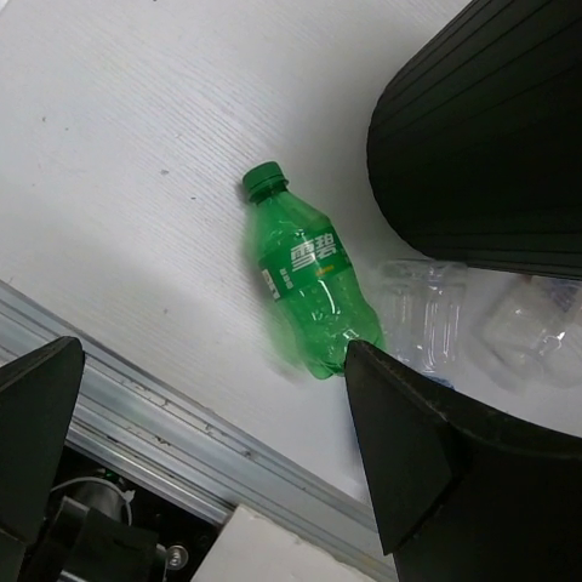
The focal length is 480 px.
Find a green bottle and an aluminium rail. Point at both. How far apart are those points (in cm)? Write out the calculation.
Green bottle: pixel (303, 273), depth ≈ 32.0 cm
Aluminium rail: pixel (30, 334), depth ≈ 35.5 cm
Offset across the image ≈ 20.3 cm
Depth offset = 35.5 − 32.0 = 3.5 cm
Straight-line distance = √(offset across the image² + depth offset²) = √(20.3² + 3.5²) = 20.6 cm
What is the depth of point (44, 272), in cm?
34.4
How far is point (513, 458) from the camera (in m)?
0.06
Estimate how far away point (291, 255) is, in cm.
32.1
